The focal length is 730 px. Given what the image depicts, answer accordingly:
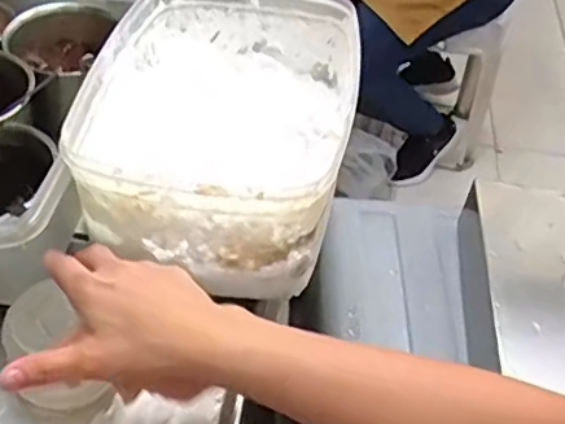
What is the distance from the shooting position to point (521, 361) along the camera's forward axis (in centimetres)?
74.6

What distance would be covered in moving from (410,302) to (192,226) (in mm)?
452

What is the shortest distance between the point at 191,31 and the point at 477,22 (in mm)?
1119

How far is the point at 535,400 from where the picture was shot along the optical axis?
37.3cm

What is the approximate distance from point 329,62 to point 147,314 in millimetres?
380

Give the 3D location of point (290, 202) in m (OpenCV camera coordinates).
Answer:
(0.006, -0.006, 0.498)

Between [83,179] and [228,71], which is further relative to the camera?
[228,71]

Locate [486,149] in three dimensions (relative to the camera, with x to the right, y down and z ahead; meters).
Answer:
(0.544, -0.166, 1.927)

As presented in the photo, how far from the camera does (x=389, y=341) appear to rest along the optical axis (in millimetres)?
869

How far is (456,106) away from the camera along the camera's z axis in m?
2.082

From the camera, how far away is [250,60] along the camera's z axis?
2.407 ft

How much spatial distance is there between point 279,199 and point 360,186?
4.166 feet

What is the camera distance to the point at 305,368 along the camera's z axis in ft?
1.297

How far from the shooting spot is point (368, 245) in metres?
0.946

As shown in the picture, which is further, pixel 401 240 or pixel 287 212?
pixel 401 240

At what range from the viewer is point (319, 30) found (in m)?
0.699

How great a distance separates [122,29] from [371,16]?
0.987 metres

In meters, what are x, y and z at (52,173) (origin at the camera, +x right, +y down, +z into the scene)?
(-0.165, -0.028, 0.519)

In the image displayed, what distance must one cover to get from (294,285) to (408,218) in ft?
1.461

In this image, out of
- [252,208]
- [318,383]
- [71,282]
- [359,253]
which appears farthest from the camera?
[359,253]

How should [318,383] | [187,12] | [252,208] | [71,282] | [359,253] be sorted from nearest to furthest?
[318,383], [71,282], [252,208], [187,12], [359,253]

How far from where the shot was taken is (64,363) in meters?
0.419

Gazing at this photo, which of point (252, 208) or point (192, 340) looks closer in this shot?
point (192, 340)
